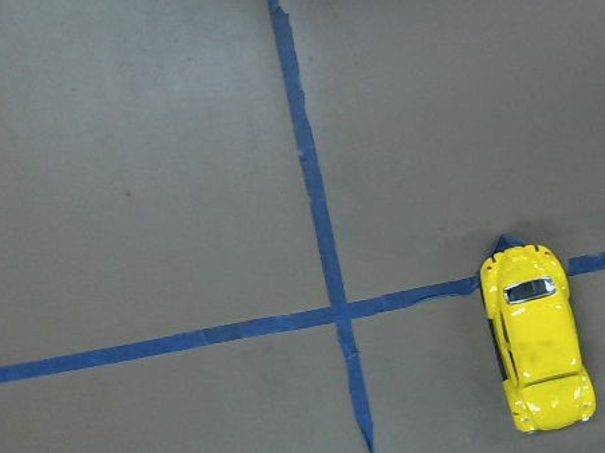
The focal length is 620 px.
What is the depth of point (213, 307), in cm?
37.4
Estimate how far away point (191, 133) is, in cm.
36.3
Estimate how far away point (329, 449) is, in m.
0.380
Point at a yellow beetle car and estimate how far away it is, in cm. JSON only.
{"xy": [550, 396], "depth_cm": 34.0}
